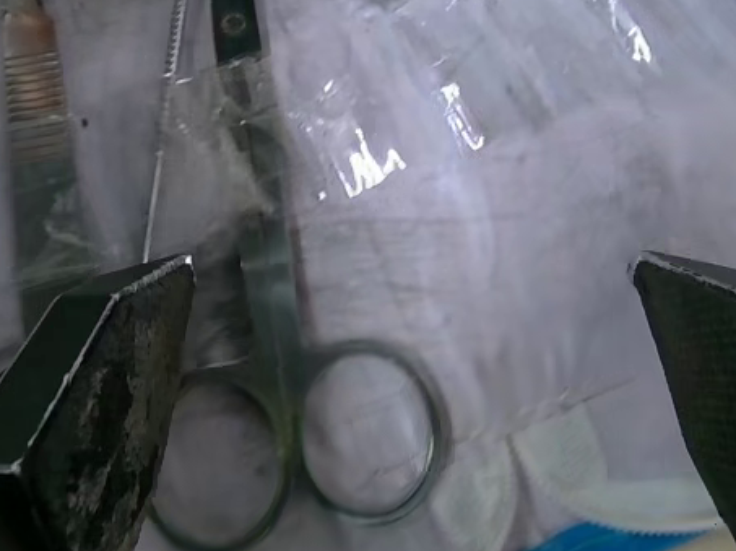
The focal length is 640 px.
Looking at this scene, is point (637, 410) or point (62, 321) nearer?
point (62, 321)

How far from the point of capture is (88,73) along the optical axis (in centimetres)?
11.0

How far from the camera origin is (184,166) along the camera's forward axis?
0.11 m

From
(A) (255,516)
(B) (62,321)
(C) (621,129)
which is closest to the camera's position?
(B) (62,321)

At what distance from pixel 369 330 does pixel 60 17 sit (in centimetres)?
8.2

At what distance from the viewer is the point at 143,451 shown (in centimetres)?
7.4

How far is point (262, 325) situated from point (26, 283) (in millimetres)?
38

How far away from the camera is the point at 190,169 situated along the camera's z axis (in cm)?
10.7

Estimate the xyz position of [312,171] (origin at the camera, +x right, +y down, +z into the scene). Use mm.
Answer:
(-10, -18, 109)

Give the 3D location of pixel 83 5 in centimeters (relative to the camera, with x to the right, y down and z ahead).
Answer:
(-5.4, -5.1, 11.5)

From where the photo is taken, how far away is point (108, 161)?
105 millimetres

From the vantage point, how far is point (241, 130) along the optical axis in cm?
11.0

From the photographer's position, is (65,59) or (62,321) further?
(65,59)

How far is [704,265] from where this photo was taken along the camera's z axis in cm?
9.1

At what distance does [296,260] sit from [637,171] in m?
0.06

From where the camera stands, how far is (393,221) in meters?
0.11

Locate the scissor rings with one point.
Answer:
(288, 441)

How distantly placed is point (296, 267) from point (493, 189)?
3.7 centimetres
